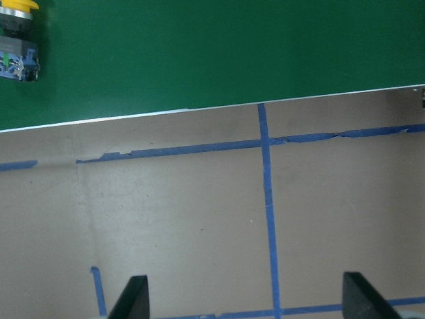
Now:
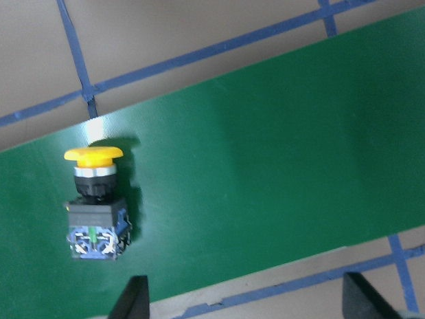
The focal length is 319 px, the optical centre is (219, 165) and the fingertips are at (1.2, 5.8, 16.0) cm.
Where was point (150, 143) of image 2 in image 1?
[62, 7]
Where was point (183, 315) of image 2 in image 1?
[100, 159]
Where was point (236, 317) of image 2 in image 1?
[139, 165]
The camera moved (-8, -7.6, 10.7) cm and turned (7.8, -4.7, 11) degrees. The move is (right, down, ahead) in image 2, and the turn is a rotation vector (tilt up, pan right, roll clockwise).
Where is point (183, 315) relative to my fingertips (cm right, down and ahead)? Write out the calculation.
Same point in image 1: (100, 159)
Lens distortion: small
Without the rotation = (100, 159) rotated by (-7.8, 4.7, -11) degrees = (133, 222)
Shift in y = 222 - 315 = -93 px
Pixels from centre = 222 - 165 = 57 px
Depth = (focal length * move down - pixels from centre * move ahead) / shift = (319 * (-7.6) - 57 * 10.7) / (-93) = (-2424.4 - 609.9) / (-93) = -3034.3 / (-93) = 32.6 cm
Right of the camera = (x - centre x) * depth / focal length = (183 - 219) * 32.6 / 319 = -3.7 cm
Down from the camera = (y - centre y) * depth / focal length = (315 - 165) * 32.6 / 319 = 15.3 cm
From the fingertips = (right, down, depth) - fingertips = (-3.7, 15.3, 32.6) - (1.2, 5.8, 16.0) = (-4.9, 9.5, 16.6) cm
Is that point where the fingertips would close? no
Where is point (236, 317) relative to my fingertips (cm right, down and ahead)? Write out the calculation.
Same point in image 1: (139, 165)
Lens distortion: small
Without the rotation = (139, 165) rotated by (-7.8, 4.7, -11) degrees = (171, 221)
Shift in y = 221 - 317 = -96 px
Pixels from centre = 221 - 165 = 56 px
Depth = (focal length * move down - pixels from centre * move ahead) / shift = (319 * (-7.6) - 56 * 10.7) / (-96) = (-2424.4 - 599.2) / (-96) = -3023.6 / (-96) = 31.5 cm
Right of the camera = (x - centre x) * depth / focal length = (236 - 219) * 31.5 / 319 = 1.7 cm
Down from the camera = (y - centre y) * depth / focal length = (317 - 165) * 31.5 / 319 = 15.0 cm
From the fingertips = (right, down, depth) - fingertips = (1.7, 15.0, 31.5) - (1.2, 5.8, 16.0) = (0.5, 9.2, 15.5) cm
Is that point where the fingertips would close? no
